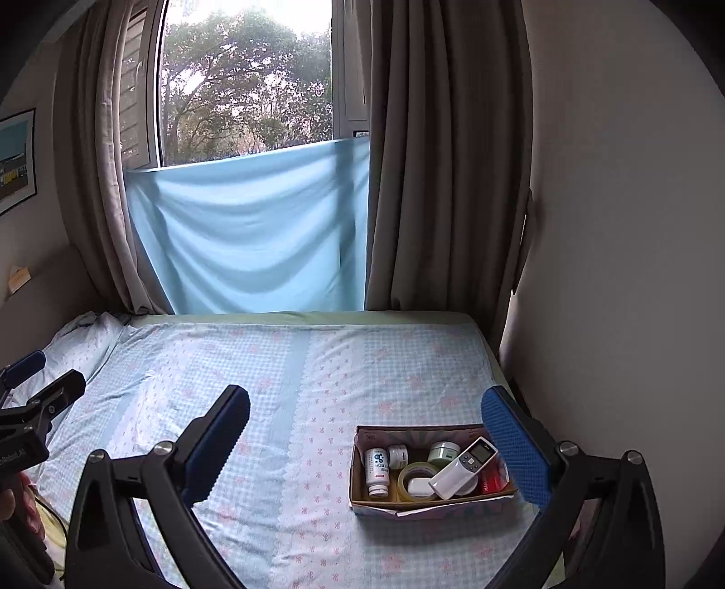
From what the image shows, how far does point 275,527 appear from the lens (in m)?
0.424

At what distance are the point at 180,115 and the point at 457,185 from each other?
1234 millimetres

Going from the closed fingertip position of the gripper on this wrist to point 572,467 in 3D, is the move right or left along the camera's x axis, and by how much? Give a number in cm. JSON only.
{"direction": "right", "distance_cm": 6.2}

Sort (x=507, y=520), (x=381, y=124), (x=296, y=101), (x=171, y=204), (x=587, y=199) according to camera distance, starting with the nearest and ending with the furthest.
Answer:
(x=507, y=520)
(x=587, y=199)
(x=381, y=124)
(x=296, y=101)
(x=171, y=204)

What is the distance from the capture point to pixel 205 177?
3.155 ft

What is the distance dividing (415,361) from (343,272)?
56.6cm

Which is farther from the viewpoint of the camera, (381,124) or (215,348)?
(215,348)

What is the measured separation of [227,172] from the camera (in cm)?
95.9

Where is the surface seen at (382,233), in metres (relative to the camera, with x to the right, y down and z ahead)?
(0.066, -0.257, 0.910)

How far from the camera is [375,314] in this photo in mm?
1027

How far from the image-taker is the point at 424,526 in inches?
16.62

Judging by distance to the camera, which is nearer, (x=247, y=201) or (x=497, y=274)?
(x=497, y=274)

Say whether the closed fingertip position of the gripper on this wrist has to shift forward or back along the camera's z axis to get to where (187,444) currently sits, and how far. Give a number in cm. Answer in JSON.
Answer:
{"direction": "back", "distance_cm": 6.0}

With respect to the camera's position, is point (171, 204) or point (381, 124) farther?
point (171, 204)

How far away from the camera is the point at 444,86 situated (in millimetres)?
619

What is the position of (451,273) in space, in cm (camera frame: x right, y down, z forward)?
(33.7, -13.7, 101.2)

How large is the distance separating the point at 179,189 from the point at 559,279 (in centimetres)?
151.3

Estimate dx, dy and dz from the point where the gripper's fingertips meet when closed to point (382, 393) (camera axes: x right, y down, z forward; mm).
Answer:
(51, 191, 599)

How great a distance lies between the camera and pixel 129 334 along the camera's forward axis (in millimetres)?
907

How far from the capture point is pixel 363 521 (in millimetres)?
443

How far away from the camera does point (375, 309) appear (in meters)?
1.104

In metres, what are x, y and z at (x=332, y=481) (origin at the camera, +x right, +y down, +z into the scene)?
(-0.067, 0.378, 0.526)

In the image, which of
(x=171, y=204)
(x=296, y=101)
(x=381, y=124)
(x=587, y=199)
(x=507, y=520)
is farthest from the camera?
(x=171, y=204)

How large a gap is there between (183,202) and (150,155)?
0.331 metres

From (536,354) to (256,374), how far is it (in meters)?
0.914

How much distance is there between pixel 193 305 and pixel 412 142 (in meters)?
1.303

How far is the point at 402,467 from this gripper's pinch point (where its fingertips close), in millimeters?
498
